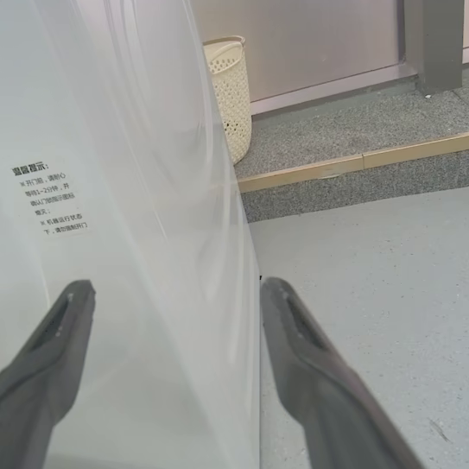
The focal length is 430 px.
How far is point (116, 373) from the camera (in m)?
0.345
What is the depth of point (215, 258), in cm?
46.9
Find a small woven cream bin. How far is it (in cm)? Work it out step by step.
Location: (224, 51)
Opposite edges: (223, 38), (236, 163)
Size in the image = √((236 − 223)² + (163 − 38)²) = 126 px
Actual size ≈ 27.4 cm
Distance from the camera = focal length × actual size / size in the image = 430 × 27.4 / 126 = 93.5 cm
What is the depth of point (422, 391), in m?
0.578
